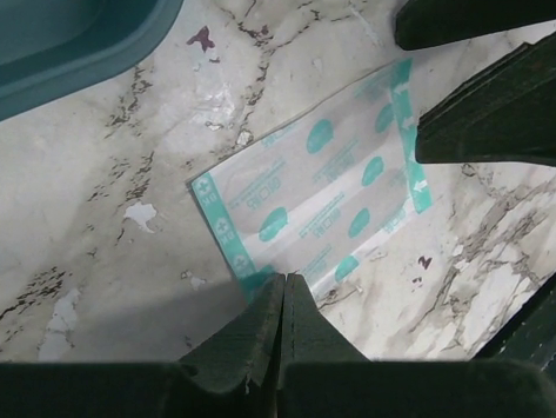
The camera sees the point at (x=76, y=330) at a depth of 4.7 inches.
Of the point at (x=410, y=265) and the point at (x=138, y=41), the one in front from the camera's view is the point at (x=138, y=41).
The point at (x=11, y=415) appears at a camera distance of 1.3 inches.
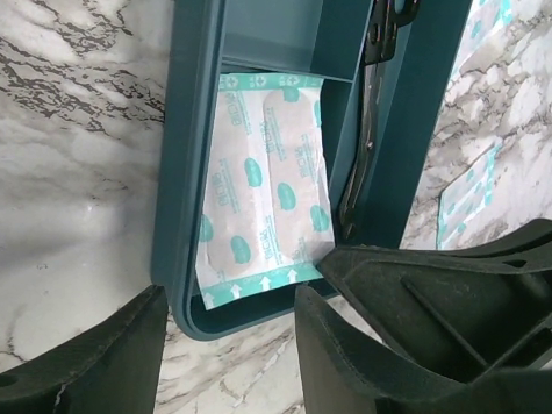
The camera sees the point at (x=116, y=33) at a depth of 5.7 inches.
Of the point at (x=309, y=255) and the point at (x=487, y=15), the one in front from the camera's view is the point at (x=309, y=255).
The point at (x=51, y=85) appears at a camera distance of 5.4 inches.
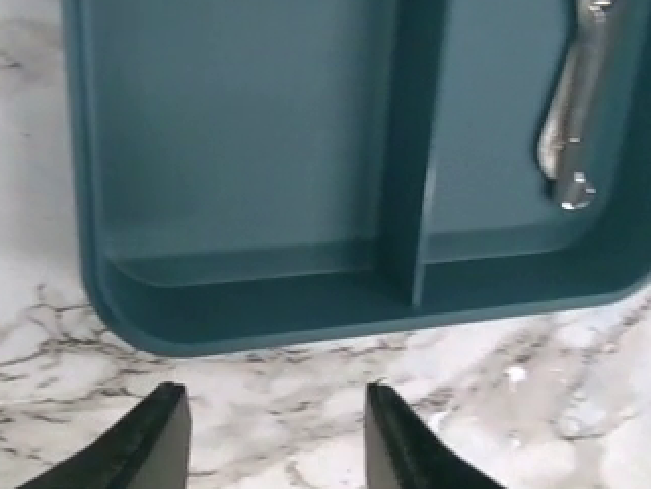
The camera sees the point at (x=220, y=451) at a depth of 8.8 inches.
Of the point at (x=558, y=252) and the point at (x=355, y=159), the one in front from the camera's view is the point at (x=355, y=159).
The point at (x=615, y=47) appears at a camera distance of 8.6 inches.
